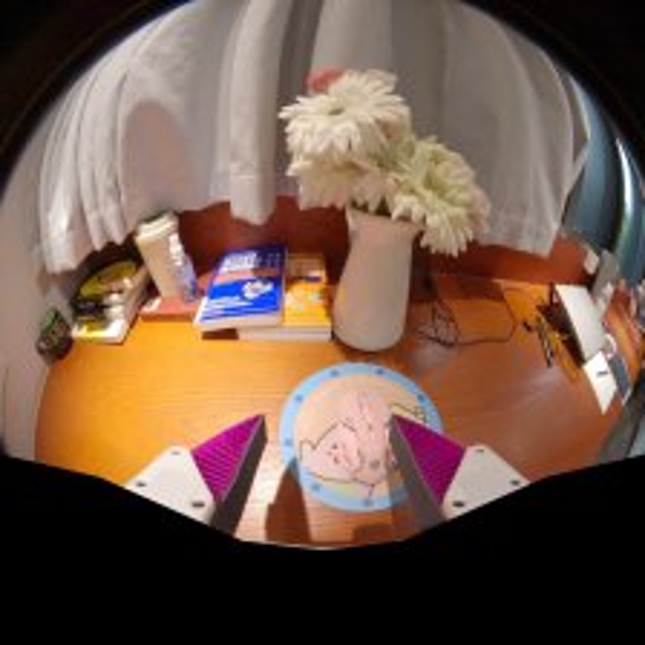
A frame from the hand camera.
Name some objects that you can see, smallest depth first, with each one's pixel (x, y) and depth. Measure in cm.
- white flower: [355, 113], 14.7 cm
- white flower: [436, 188], 20.3 cm
- white flower: [321, 185], 23.0 cm
- round blue placemat: [289, 447], 28.3 cm
- paper cup: [151, 237], 33.2 cm
- white vase: [370, 303], 34.8 cm
- small clear bottle: [182, 266], 37.1 cm
- orange book: [306, 312], 40.1 cm
- blue book: [246, 286], 41.6 cm
- black cable: [439, 309], 48.0 cm

